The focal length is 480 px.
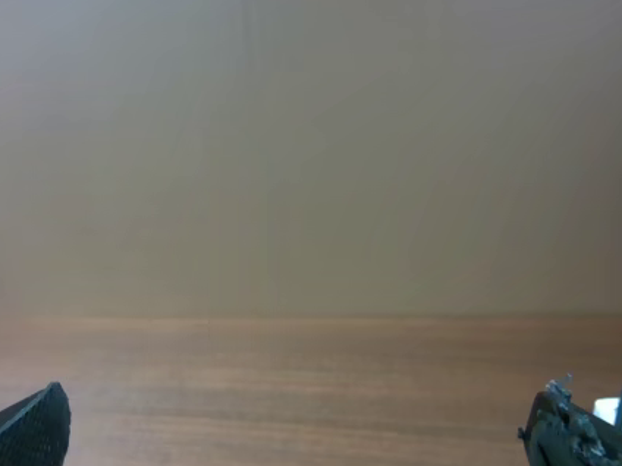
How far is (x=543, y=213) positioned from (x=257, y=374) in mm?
390

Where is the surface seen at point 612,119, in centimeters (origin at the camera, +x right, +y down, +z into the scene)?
(33.3, -12.6, 53.3)

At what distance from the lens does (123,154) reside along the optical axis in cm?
66.7

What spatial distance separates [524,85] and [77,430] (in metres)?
0.608

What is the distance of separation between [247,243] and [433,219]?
254 millimetres

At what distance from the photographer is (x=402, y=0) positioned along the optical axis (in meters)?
0.539

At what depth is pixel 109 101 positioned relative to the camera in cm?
64.8

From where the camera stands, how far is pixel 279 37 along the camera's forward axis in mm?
578

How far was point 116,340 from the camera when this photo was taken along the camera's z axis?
2.200 ft

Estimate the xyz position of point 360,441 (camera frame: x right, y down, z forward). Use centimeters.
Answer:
(4.3, 18.6, 42.1)

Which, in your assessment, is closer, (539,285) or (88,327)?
(539,285)

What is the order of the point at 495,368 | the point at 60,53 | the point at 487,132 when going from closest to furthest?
1. the point at 495,368
2. the point at 487,132
3. the point at 60,53

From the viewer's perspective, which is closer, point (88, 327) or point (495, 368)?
point (495, 368)

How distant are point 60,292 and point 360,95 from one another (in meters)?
0.568

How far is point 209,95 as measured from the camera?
61.6 centimetres

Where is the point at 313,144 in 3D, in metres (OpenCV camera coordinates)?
(0.002, -0.113, 0.608)

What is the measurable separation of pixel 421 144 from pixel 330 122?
0.375ft

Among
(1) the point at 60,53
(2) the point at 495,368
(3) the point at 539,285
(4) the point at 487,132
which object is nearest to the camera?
(2) the point at 495,368

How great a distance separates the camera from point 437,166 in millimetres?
585

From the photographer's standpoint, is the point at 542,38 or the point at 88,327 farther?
the point at 88,327

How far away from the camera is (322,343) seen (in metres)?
0.602

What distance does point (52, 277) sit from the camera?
75.8 centimetres

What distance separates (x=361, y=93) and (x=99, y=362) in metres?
0.481
